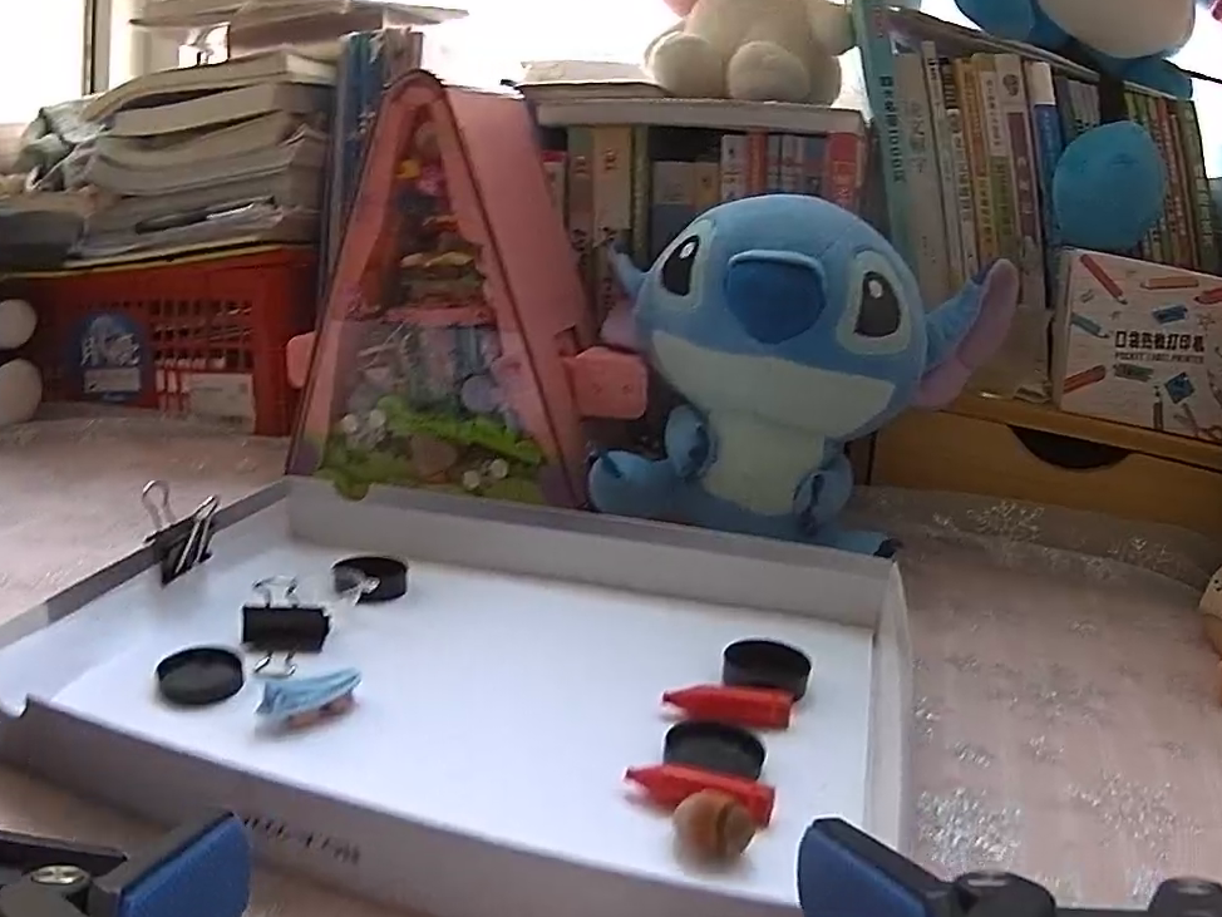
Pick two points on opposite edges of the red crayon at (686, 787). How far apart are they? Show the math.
True size ≈ 4.6 cm
Endpoints: (626, 776), (772, 804)
Size in the image = √((772 - 626)² + (804 - 776)²) = 149 px
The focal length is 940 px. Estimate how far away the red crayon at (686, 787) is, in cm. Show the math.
Depth = focal length · true size / size in the image = 940 · 4.6 / 149 = 29.0 cm
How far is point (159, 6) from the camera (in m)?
0.567
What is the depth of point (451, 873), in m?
0.224
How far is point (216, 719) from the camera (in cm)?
31.8
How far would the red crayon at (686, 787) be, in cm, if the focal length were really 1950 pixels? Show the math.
Depth = focal length · true size / size in the image = 1950 · 4.6 / 149 = 60.2 cm
